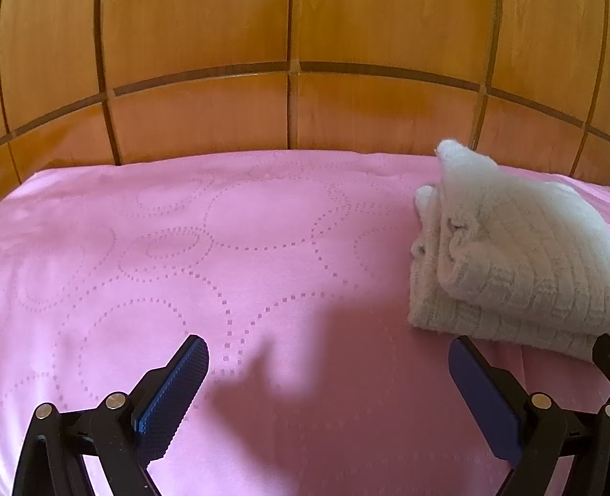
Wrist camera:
Prompt: Of the spot at x=401, y=330 and the spot at x=140, y=217, which is a longer way from the camera? Tell me briefly.
Response: The spot at x=140, y=217 is the more distant one.

Prompt: is the wooden panelled headboard at x=291, y=32 further away than 0.2 meters from cam
Response: yep

Prompt: Tell me the distance between the camera and the spot at x=393, y=238. Answer in m. Tell me briefly.
Response: It's about 0.29 meters away.

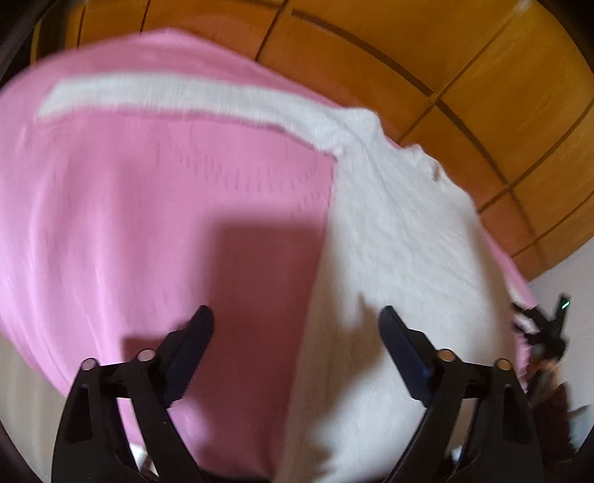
Prompt: Of the bedspread at x=148, y=222 and the spot at x=189, y=334, which is a longer way from the camera? Tell me briefly.
Response: The bedspread at x=148, y=222 is the more distant one.

Prompt: is the sweater at x=390, y=260 further away than 0.1 meters from cam
Response: yep

Prompt: Tell me the distance between the camera and the spot at x=299, y=113. Answer in m. Tell me briefly.
Response: It's about 0.25 meters away.

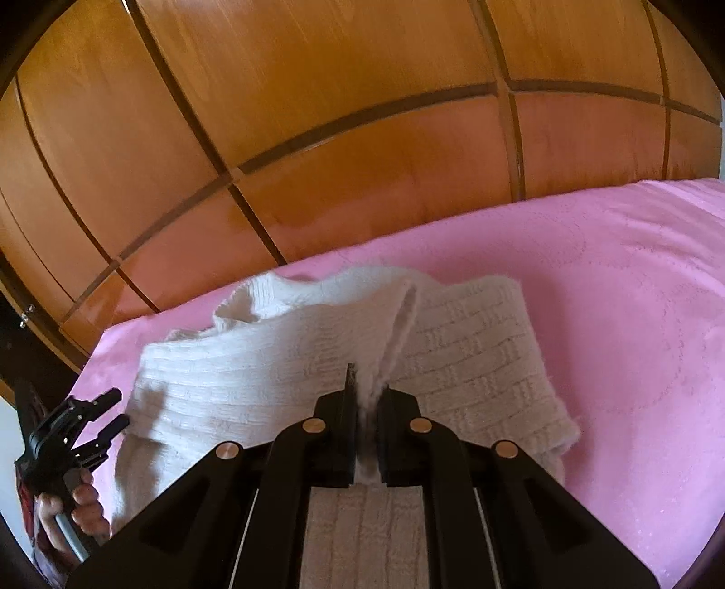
Prompt: Of the spot at x=144, y=276 and the spot at x=519, y=224, which is a longer way from the camera? Tell me briefly.
Response: The spot at x=144, y=276 is the more distant one.

Prompt: is the wooden panelled wardrobe at x=317, y=113 further away than 0.5 meters from cam
Response: nope

Prompt: Tell me the distance between the camera and the spot at x=454, y=174. Answer in m. Tell me briefly.
Response: It's about 0.31 meters away.

